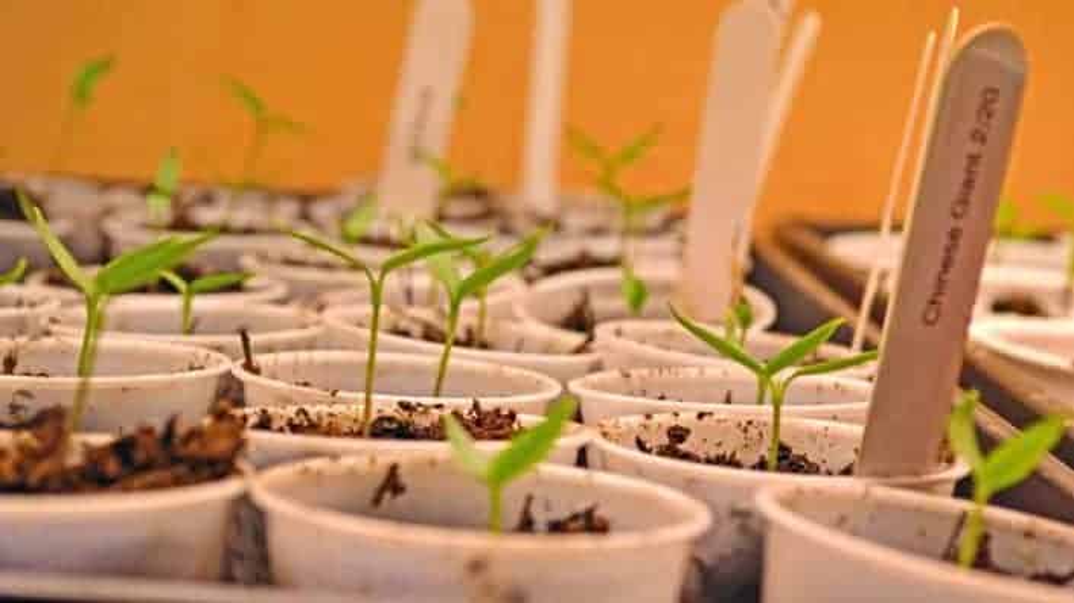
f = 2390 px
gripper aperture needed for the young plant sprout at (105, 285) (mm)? 34 mm
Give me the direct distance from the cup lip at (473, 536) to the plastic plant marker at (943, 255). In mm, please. 106 mm
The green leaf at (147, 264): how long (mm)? 23 mm
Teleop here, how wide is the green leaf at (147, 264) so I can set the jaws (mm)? 7 mm
